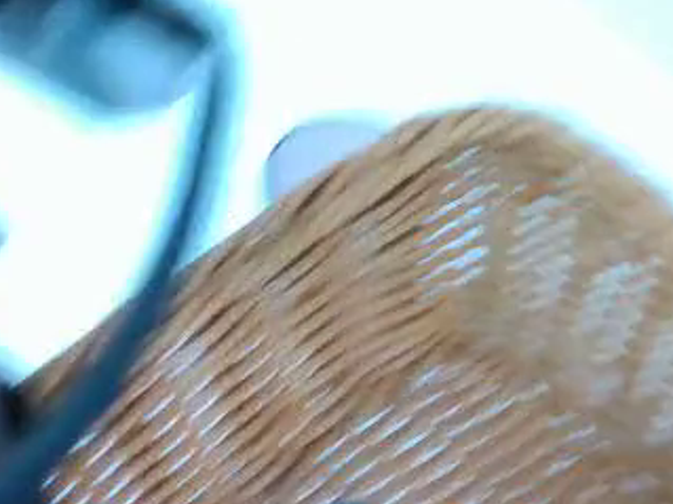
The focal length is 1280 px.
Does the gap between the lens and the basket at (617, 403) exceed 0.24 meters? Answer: Yep
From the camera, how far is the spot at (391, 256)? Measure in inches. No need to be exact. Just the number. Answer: 20
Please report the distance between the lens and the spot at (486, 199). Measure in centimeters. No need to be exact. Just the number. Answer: 49
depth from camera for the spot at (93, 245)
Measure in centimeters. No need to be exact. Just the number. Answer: 60
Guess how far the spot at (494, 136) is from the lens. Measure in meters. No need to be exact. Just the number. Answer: 0.46
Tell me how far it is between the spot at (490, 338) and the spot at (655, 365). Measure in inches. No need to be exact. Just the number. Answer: 3
